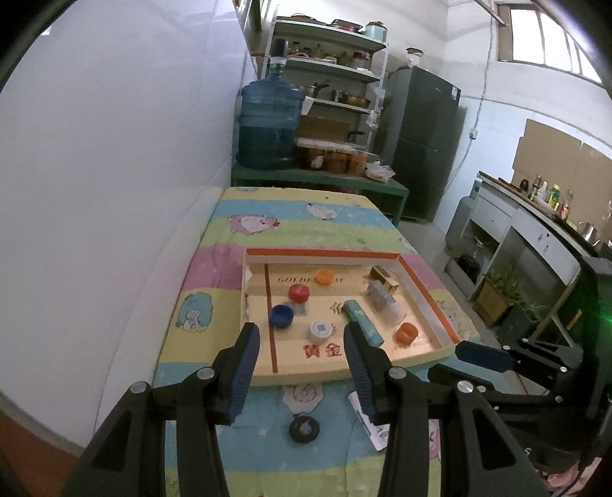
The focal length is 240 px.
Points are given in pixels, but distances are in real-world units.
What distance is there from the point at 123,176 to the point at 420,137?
2.195 meters

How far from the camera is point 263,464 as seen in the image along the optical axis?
0.528 ft

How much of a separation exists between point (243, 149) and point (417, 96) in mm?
1622

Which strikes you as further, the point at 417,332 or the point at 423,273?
the point at 423,273

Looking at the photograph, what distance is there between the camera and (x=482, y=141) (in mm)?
1407

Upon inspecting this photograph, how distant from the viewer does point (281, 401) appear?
221 millimetres

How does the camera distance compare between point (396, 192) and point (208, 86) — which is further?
point (396, 192)

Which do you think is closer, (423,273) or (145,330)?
(145,330)

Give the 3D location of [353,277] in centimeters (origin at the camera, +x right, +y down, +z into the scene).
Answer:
(9.0, 1.9, 41.2)

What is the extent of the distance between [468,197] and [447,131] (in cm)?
75.9

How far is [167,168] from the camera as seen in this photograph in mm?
253

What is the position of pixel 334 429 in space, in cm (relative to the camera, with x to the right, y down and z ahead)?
(3.3, 16.9, 20.1)

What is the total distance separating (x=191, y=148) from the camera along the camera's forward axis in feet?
1.098

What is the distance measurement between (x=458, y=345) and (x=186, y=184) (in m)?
0.428

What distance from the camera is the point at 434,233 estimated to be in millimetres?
2027

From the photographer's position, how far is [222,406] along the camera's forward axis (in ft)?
0.210

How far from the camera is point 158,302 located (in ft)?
0.828
